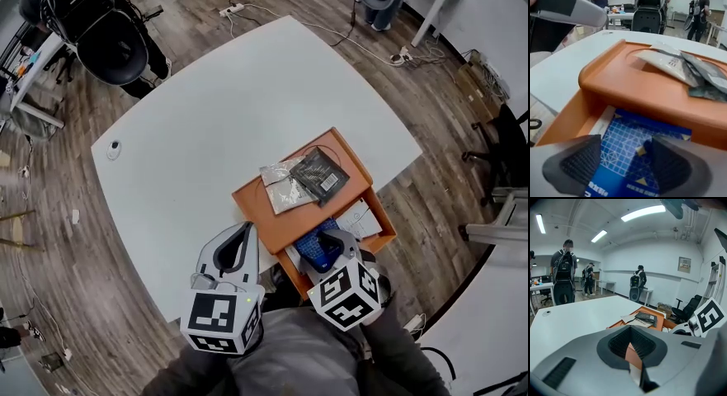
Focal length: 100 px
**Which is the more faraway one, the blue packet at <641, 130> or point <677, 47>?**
point <677, 47>

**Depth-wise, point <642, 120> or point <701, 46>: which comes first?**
point <642, 120>

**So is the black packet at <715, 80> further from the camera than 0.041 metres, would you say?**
Yes

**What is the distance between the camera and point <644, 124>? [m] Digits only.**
0.119

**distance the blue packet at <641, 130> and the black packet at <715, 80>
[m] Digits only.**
0.103

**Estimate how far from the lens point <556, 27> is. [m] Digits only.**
0.095

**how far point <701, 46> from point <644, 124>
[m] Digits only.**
0.525

